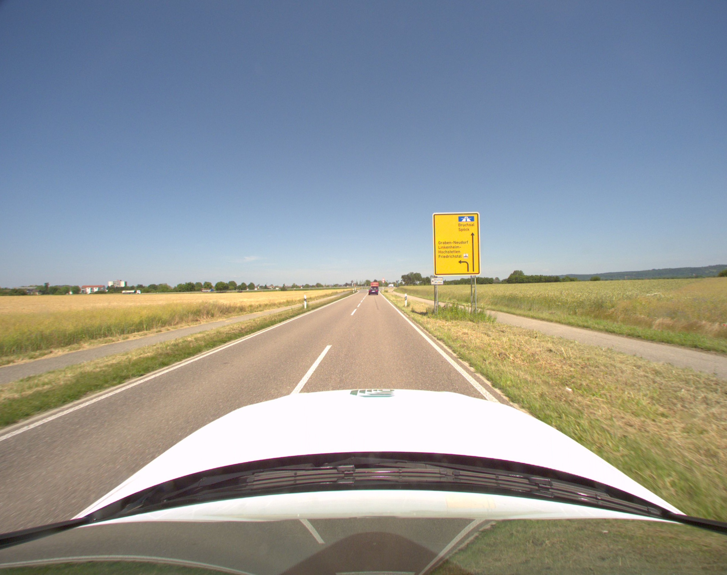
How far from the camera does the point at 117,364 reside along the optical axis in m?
5.75

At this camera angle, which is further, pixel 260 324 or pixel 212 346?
pixel 260 324

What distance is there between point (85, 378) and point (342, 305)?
19420 mm

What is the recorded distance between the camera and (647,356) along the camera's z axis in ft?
20.9

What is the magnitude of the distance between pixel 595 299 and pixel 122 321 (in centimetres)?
2320

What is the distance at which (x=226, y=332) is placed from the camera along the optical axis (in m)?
9.50

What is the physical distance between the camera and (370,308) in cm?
1899

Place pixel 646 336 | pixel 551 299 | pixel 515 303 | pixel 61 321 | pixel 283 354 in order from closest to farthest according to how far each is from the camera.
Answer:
pixel 283 354
pixel 646 336
pixel 61 321
pixel 551 299
pixel 515 303

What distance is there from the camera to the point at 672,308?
424 inches

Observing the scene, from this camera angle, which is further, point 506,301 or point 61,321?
point 506,301

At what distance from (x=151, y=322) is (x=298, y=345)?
12039mm

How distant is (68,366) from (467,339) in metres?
10.5

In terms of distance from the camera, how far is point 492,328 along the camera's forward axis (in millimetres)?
10676

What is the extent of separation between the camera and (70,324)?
1049 centimetres

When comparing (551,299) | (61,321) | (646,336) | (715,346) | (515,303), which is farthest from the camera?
(515,303)

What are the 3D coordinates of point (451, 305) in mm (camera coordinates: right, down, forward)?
(7392, 1746, 24078)

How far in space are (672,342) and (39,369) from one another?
17.2m

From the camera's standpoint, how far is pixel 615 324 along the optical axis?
1051cm

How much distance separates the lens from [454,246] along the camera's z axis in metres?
13.2

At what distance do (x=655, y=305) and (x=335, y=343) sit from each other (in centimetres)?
1380

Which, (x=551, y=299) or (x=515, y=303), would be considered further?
(x=515, y=303)

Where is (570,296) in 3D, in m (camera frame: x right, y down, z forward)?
(12.04, 0.63, 16.25)

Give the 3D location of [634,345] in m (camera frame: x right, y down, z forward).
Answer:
(7.55, 1.67, 7.73)
